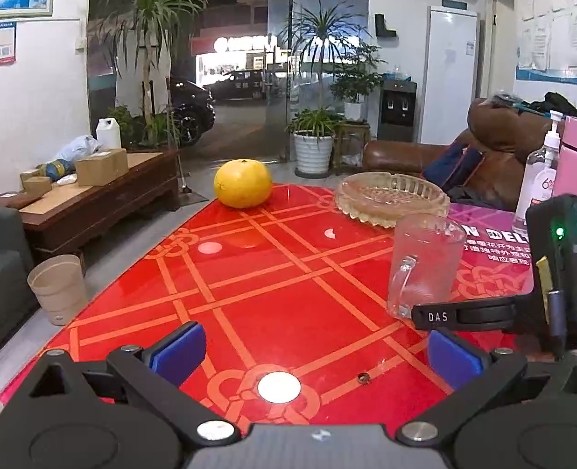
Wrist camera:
The range from the camera to the surface at x=556, y=29 is 114 cm.
Given the surface at x=191, y=111 and the surface at x=451, y=171, the farther one from the lens is the surface at x=191, y=111.
The distance separating the surface at x=50, y=219 and the surface at x=287, y=162 is roughly 255 cm.
The distance of the surface at x=191, y=111 from the surface at x=28, y=190 is about 195 cm.
